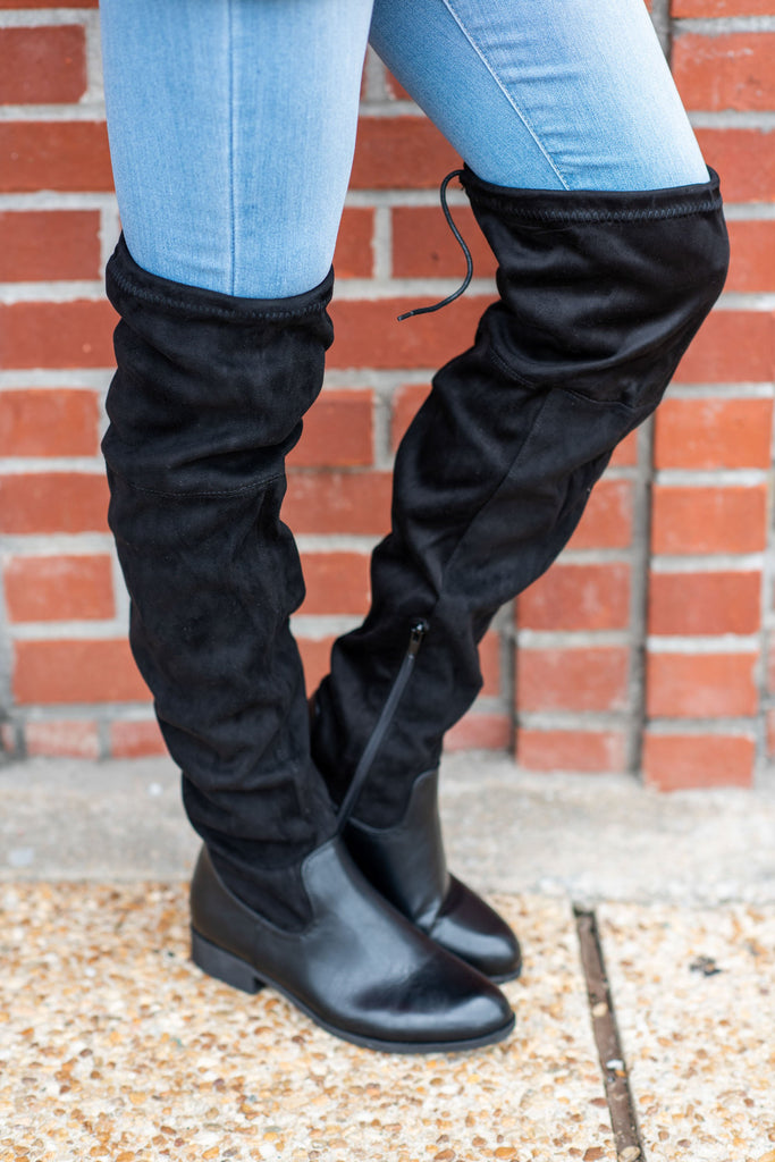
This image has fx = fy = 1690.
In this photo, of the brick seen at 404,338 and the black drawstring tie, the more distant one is the brick.
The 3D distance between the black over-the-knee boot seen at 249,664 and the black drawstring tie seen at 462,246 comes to 0.35 meters.
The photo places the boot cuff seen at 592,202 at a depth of 1.09 meters.
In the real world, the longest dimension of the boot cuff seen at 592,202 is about 0.16 meters.
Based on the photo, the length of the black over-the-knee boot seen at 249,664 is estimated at 0.56 meters.
